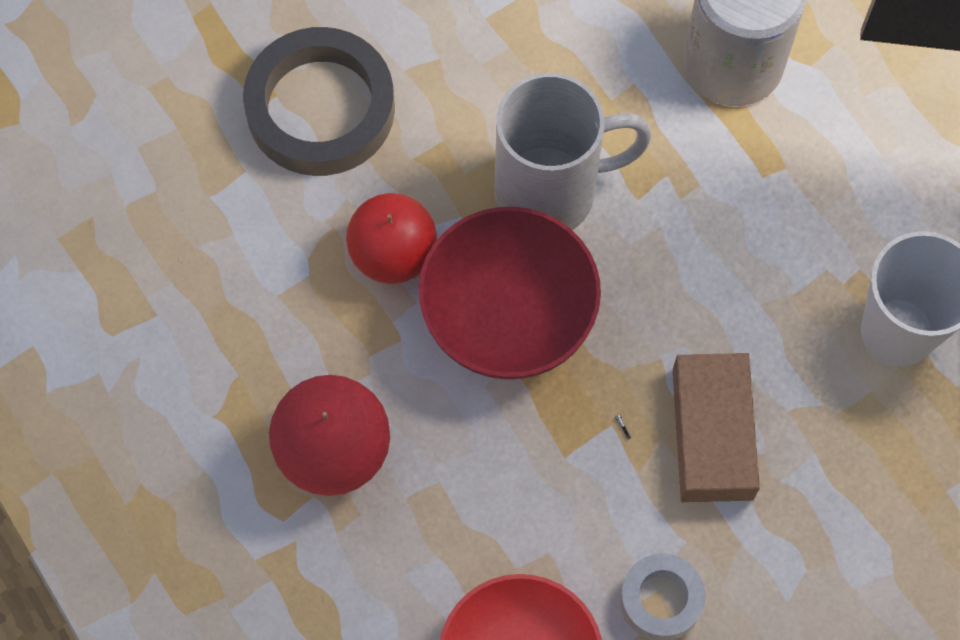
Question: Looking at this photo, what's the depth of the mug at (x=556, y=137), in metres?
Answer: 1.35

Question: what depth is the spot at (x=364, y=434) at
Measure in metres.
Answer: 1.23

Question: Estimate the distance from the camera to the spot at (x=571, y=100). Measure in metres.
Answer: 1.29

Question: Where along the depth axis is the spot at (x=777, y=160), counting from the camera, in metres?
Answer: 1.37

Question: Please compute the straight-line distance between the cup at (x=913, y=297) and the bowl at (x=509, y=292). Measure in metres.
Answer: 0.28

Question: From where this photo was taken, how far away is the bowl at (x=509, y=292), in metres?
Answer: 1.33

